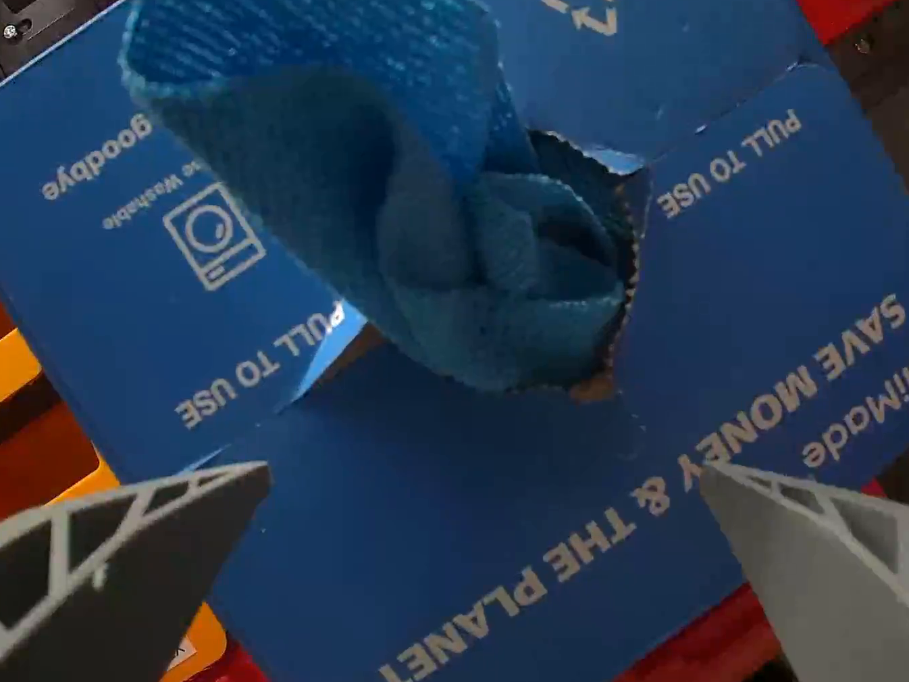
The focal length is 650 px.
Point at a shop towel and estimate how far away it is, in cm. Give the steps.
Position in the image: (358, 149)
Edges: (292, 255), (496, 25)
Apparent span = √((496 − 292)² + (255 − 25)²) = 307 px
Physical span ≈ 4.4 cm
Distance from the camera = focal length × physical span / apparent span = 650 × 4.4 / 307 = 9.3 cm
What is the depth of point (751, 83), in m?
0.141
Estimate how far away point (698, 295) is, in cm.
13.9
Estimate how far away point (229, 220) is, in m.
0.129
